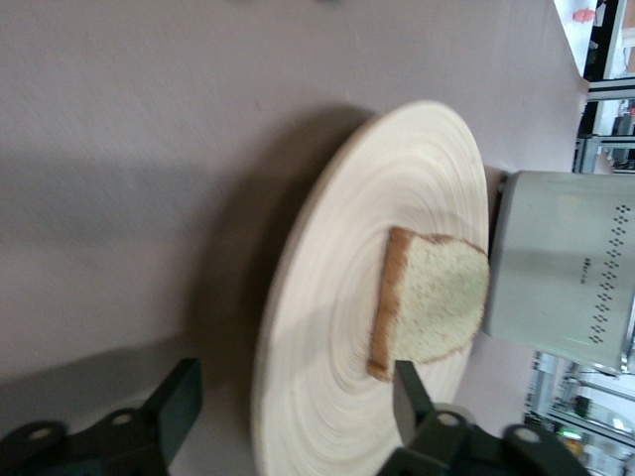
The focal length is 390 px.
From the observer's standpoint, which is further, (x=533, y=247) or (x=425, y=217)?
(x=533, y=247)

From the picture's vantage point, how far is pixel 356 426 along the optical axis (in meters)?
0.266

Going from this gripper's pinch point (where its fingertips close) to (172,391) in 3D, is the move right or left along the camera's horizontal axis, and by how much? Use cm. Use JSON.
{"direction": "left", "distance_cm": 3.9}

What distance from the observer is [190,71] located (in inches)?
6.23

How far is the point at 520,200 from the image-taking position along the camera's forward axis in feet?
1.658

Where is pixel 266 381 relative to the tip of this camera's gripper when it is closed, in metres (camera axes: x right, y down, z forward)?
(-0.013, -0.002, 0.002)

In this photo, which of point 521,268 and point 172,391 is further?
point 521,268

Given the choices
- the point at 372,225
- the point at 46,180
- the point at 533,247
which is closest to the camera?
the point at 46,180

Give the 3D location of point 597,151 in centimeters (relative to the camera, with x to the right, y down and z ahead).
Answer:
(108.9, -35.8, 149.7)

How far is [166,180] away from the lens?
0.157 meters

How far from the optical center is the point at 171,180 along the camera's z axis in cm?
15.9

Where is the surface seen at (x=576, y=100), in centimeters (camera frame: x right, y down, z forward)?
(64.3, -35.5, 95.5)

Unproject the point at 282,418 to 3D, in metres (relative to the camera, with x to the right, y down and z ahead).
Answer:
(-0.019, 0.087, 0.187)

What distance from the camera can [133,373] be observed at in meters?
0.159

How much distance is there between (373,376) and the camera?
0.272 meters

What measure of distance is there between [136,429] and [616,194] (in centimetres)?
54.1

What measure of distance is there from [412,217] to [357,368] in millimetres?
115

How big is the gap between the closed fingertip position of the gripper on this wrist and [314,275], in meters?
0.055

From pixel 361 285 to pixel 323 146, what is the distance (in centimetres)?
9.0

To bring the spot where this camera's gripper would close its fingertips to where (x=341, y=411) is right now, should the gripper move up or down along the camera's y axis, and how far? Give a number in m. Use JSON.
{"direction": "down", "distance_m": 0.047}

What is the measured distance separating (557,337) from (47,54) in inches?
22.15

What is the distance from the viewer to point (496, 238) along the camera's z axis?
1.709 feet

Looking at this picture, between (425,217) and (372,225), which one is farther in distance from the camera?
(425,217)

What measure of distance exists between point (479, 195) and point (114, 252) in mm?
324

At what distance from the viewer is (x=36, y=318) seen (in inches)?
5.09

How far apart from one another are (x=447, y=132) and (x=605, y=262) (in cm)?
31.4

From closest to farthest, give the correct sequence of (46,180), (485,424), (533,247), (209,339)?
(46,180), (209,339), (533,247), (485,424)
